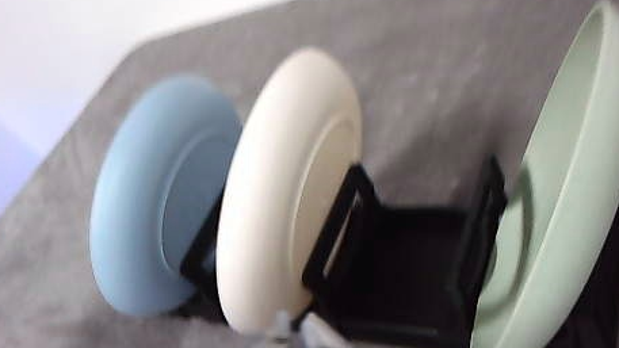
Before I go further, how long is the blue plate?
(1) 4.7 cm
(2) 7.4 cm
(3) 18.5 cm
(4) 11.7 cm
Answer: 3
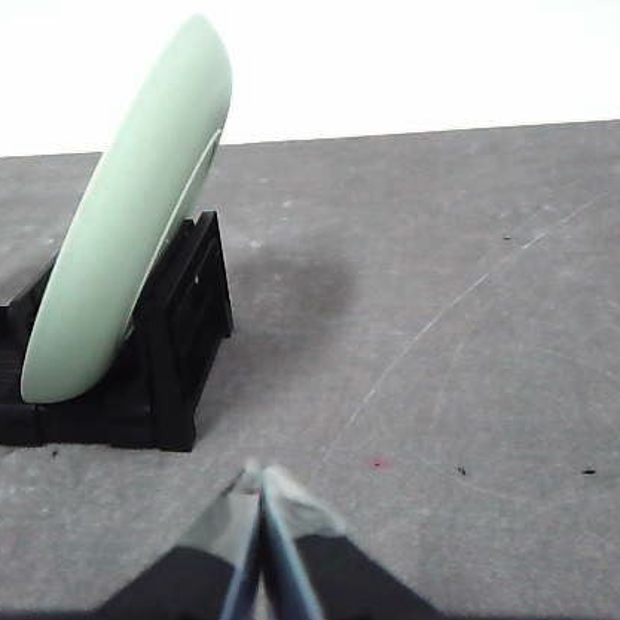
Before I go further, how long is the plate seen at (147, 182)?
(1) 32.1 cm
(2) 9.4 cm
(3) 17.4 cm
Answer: 3
